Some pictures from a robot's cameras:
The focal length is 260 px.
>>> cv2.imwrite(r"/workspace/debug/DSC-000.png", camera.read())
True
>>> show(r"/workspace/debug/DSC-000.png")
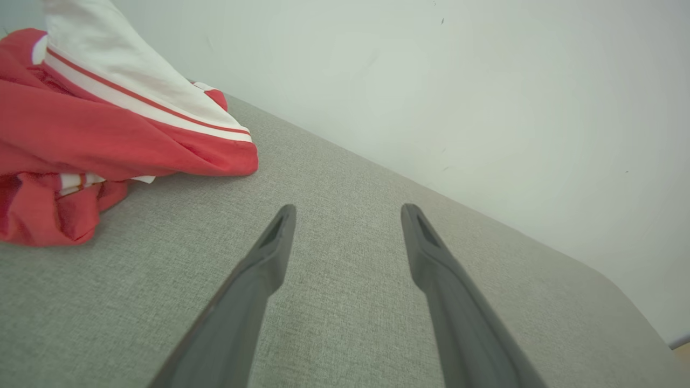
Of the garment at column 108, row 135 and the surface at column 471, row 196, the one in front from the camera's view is the garment at column 108, row 135.
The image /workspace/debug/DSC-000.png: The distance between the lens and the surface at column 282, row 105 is 56.0 cm.
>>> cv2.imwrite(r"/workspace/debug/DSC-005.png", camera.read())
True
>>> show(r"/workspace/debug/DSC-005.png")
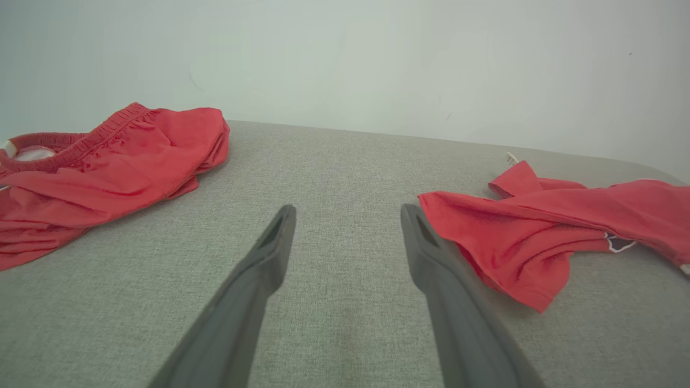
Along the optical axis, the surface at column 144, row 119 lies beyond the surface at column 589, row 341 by 11.8 cm.
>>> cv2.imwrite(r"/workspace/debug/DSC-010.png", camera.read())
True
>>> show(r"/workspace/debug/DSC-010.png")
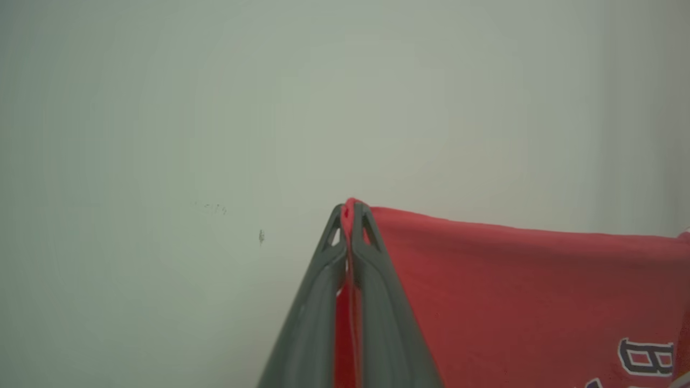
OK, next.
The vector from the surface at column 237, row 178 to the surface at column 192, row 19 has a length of 22.5 cm.
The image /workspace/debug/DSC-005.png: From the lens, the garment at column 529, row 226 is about 22.9 cm away.
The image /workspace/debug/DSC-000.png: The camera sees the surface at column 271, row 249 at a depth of 8.3 cm.
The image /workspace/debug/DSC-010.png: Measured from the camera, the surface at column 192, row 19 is 27.8 cm away.
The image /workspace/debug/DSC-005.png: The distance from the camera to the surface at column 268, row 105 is 58.6 cm.
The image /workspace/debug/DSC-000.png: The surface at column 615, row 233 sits 67.4 cm from the camera.
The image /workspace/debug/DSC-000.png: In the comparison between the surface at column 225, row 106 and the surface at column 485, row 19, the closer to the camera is the surface at column 225, row 106.
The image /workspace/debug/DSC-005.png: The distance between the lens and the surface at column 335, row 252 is 21.4 cm.
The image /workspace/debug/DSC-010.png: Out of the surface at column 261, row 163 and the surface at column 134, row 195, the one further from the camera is the surface at column 261, row 163.
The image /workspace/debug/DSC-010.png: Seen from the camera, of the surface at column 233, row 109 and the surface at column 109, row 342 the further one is the surface at column 233, row 109.
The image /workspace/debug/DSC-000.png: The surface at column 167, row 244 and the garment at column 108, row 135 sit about 7.9 cm from each other.
